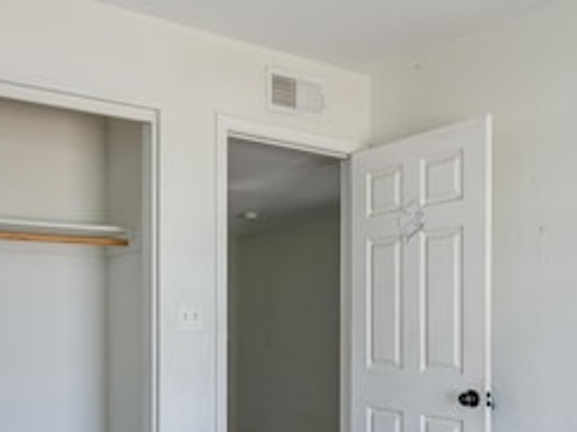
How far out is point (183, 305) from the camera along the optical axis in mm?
3051

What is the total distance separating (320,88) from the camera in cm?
366

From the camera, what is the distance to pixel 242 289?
7816mm

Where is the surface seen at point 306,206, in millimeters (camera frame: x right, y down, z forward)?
(134, -54, 6499)

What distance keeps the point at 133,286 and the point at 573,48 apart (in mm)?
2088

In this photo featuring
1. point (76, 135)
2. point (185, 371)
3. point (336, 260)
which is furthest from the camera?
point (336, 260)

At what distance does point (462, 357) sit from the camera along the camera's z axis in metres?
3.06

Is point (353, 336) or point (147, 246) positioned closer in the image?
point (147, 246)

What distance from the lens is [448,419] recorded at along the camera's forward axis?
10.1ft

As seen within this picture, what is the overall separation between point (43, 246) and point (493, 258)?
2.09 metres

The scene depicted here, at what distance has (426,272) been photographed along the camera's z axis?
3256 mm

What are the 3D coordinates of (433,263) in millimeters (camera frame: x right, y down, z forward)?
(628, 225, 3231)

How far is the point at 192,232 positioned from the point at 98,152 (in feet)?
2.88

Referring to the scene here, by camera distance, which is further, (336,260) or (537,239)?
(336,260)

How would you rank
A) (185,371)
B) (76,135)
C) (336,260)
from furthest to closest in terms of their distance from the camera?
1. (336,260)
2. (76,135)
3. (185,371)

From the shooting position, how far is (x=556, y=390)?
2.91m

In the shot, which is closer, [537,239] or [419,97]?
[537,239]

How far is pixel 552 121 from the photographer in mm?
3071

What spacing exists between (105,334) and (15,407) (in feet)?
1.91

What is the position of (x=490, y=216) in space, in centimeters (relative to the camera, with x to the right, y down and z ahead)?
(83, 2, 310)

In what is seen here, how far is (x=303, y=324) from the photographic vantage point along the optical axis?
22.8 ft

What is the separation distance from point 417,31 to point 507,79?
445mm

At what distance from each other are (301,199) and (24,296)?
3178 millimetres
